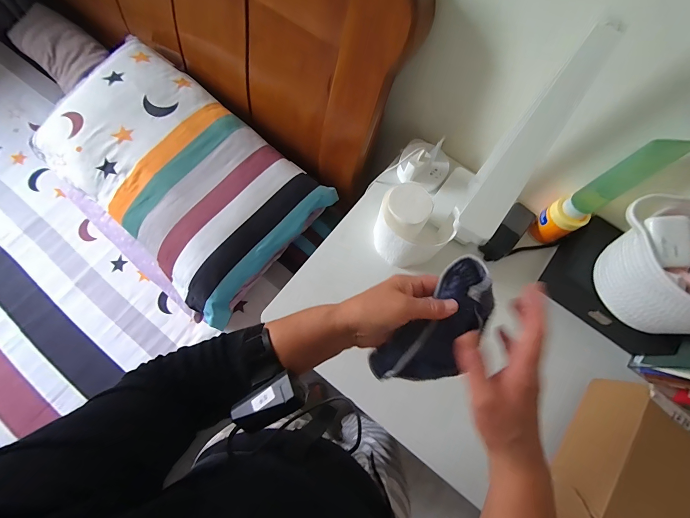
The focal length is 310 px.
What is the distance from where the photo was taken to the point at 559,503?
491mm

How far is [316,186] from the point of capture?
31.33 inches

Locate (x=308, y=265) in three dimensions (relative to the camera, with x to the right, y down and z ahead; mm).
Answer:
(-81, 14, 690)

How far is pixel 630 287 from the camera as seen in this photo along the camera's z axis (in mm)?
527

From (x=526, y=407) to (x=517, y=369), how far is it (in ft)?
0.106

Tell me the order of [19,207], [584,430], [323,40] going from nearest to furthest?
[584,430] → [323,40] → [19,207]

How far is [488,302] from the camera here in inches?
13.36

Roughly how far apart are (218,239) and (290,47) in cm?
46.0

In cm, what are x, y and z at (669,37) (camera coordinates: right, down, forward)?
(44.0, -30.0, 42.9)

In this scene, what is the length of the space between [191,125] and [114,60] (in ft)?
0.981

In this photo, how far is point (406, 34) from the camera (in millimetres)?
527

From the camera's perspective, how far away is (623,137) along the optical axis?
1.722ft

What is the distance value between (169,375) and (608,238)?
0.768 meters

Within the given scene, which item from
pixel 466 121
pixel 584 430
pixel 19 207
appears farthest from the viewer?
pixel 19 207

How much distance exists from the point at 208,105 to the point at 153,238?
0.377 m

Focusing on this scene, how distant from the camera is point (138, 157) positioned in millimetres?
785

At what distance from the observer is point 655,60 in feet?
1.471

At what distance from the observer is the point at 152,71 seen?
32.76 inches

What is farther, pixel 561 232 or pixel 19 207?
pixel 19 207

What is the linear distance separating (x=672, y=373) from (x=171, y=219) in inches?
41.80

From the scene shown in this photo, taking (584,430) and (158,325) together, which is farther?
(158,325)

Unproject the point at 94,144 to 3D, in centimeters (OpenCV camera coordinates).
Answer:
(-63.3, -29.0, 78.3)
